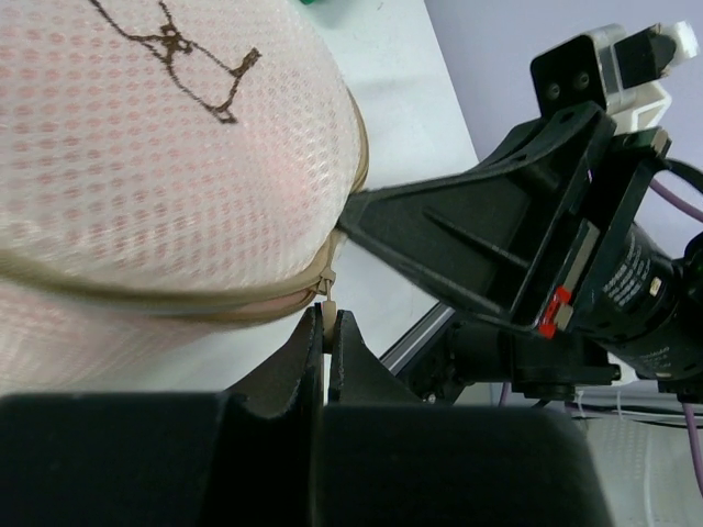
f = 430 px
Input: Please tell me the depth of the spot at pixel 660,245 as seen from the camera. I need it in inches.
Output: 22.3 inches.
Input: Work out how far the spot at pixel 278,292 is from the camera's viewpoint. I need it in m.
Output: 0.135 metres.
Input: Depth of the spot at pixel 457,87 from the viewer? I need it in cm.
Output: 64.4 centimetres.
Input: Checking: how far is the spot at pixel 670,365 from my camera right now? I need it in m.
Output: 0.214 metres.
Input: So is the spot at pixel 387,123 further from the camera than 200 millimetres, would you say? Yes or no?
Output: Yes.
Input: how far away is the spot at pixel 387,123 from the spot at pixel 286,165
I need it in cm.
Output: 35.3 centimetres.
